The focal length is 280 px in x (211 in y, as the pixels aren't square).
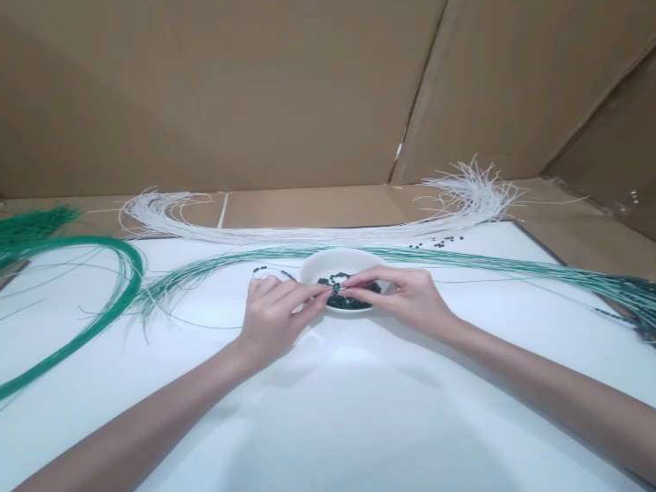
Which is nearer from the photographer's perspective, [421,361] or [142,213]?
[421,361]

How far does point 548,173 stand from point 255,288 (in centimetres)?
72.4

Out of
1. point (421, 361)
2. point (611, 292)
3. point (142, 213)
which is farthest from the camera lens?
point (142, 213)

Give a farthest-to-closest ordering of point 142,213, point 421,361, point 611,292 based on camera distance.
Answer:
1. point 142,213
2. point 611,292
3. point 421,361

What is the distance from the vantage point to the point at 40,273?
0.358 meters

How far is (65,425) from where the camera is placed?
0.218 meters

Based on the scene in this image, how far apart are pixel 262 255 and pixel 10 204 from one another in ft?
1.749

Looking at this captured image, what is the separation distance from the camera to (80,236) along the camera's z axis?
0.417 m

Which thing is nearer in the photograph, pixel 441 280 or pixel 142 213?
pixel 441 280

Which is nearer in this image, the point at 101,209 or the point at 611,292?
the point at 611,292

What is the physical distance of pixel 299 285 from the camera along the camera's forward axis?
0.266m

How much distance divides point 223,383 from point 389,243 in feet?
1.063

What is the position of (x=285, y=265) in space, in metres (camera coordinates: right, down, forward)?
(-0.061, 0.036, 0.390)

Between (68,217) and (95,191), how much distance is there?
96.0 cm

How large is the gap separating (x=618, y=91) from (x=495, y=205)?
319 millimetres

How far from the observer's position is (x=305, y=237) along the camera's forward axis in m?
0.442

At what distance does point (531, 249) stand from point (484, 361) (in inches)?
11.67

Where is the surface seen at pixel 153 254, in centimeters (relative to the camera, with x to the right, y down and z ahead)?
(-26.8, 1.7, 40.0)

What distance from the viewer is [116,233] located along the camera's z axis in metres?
0.428

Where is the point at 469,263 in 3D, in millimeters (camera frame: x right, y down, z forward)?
(200, 33, 420)

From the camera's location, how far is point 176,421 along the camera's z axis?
219mm

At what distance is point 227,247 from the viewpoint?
1.364 feet

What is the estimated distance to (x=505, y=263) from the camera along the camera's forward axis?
43.1cm
